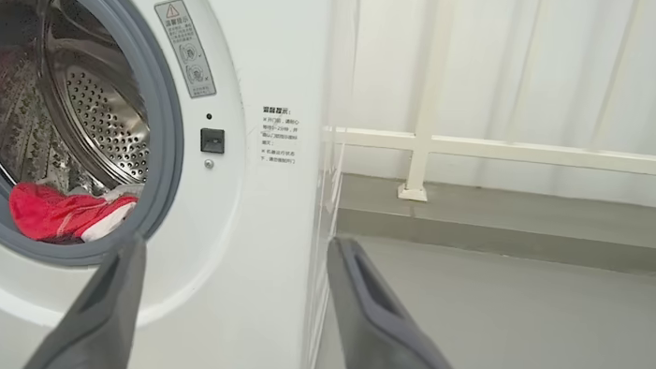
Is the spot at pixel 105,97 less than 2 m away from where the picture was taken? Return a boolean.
true
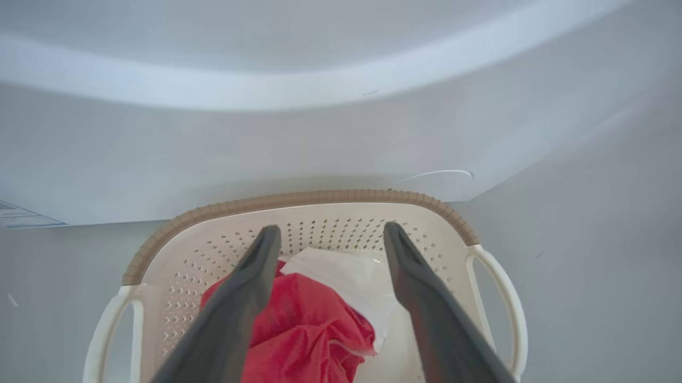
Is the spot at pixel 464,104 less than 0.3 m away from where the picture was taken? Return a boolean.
true
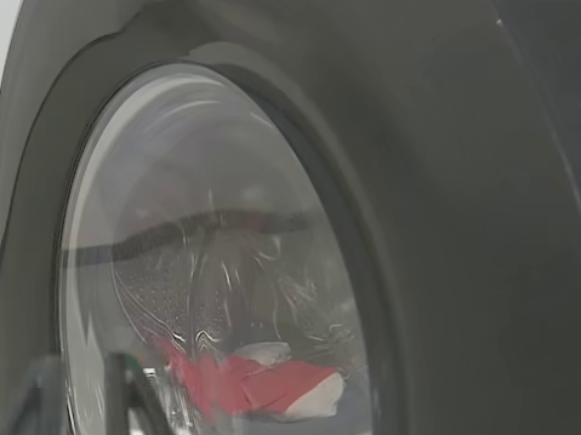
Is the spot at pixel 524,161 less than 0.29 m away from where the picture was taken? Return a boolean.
true
